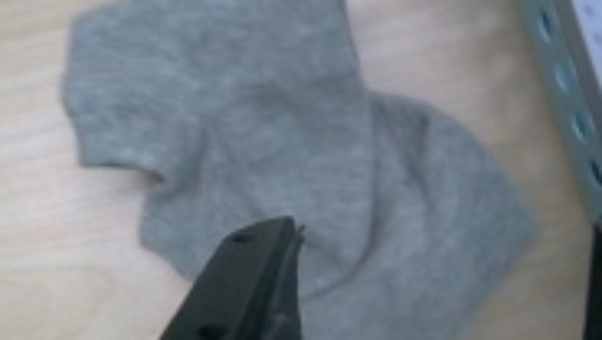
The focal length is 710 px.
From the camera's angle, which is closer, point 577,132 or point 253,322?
point 253,322

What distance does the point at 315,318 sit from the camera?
0.192m

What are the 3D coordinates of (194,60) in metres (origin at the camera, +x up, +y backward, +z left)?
(0.030, -0.208, 0.029)

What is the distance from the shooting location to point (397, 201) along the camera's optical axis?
195 millimetres

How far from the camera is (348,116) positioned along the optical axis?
193 millimetres

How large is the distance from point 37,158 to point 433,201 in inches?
4.80

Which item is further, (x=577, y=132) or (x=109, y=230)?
(x=109, y=230)

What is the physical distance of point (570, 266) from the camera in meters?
0.216

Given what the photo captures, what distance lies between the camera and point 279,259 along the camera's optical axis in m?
0.095

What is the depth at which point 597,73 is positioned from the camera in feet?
0.457

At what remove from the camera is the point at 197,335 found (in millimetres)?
76

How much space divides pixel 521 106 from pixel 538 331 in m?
0.072

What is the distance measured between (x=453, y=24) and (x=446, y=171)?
0.058m

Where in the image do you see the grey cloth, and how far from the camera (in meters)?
[312, 187], 0.194 meters

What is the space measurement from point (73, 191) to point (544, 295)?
150 mm

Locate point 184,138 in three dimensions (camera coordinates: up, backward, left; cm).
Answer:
(0.8, -20.5, 3.2)

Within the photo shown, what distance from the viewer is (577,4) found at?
140mm

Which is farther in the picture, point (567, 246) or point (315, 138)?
point (567, 246)
